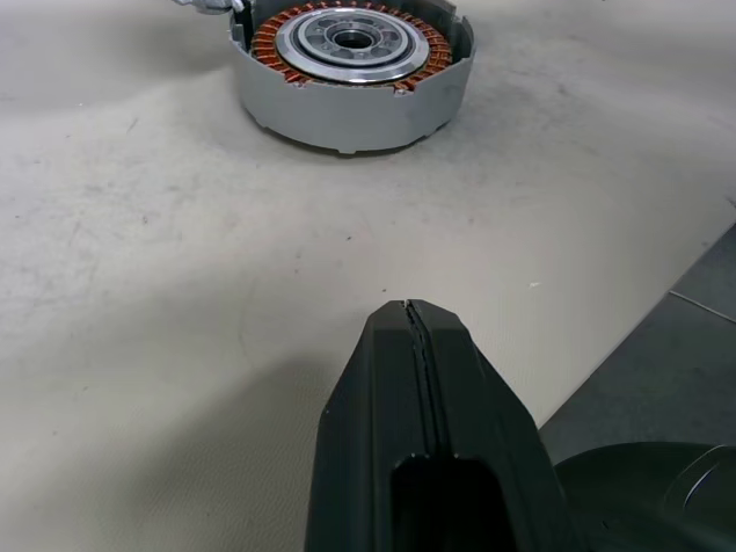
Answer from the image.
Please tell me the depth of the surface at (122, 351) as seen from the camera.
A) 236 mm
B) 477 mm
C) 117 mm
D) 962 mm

C

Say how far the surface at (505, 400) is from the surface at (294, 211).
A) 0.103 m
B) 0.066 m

A

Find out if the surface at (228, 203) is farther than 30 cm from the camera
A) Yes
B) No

B

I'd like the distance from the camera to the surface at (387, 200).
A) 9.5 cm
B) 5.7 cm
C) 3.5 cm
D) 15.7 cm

D

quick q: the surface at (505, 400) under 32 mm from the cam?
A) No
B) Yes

A

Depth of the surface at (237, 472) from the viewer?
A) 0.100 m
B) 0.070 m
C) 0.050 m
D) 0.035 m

A

